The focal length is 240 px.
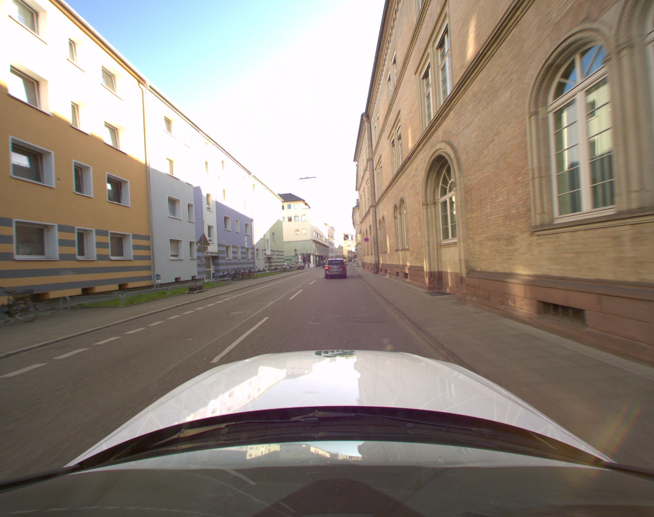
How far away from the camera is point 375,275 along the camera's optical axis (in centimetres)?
1955

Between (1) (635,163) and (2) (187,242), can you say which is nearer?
(1) (635,163)

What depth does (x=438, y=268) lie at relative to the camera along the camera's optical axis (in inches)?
379

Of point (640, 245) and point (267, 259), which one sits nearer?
point (640, 245)

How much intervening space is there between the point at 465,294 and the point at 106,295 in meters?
15.1

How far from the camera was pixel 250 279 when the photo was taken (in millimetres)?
23038

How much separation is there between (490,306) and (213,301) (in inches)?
394

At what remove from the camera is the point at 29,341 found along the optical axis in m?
5.51

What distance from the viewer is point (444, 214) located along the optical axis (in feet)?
31.4

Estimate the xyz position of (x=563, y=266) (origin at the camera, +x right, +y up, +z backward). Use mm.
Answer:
(3760, -156, -3961)

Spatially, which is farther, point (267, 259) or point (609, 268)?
point (267, 259)

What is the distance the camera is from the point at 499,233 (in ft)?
17.9

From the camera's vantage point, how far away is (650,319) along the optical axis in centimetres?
281

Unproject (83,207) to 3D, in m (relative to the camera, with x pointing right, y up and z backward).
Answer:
(-10.64, 2.11, -10.51)

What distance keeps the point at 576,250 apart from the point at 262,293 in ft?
36.5

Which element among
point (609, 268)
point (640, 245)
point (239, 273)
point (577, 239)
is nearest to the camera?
point (640, 245)

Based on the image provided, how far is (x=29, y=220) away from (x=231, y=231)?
15.4m

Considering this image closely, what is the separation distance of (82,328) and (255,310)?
14.4ft

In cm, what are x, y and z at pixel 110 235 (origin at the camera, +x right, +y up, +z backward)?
(-1076, 103, -1191)

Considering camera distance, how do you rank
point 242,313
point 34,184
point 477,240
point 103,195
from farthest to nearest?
1. point 103,195
2. point 34,184
3. point 242,313
4. point 477,240

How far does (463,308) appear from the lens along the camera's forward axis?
6.12 metres

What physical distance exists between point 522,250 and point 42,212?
49.4ft

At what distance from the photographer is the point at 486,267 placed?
603 cm
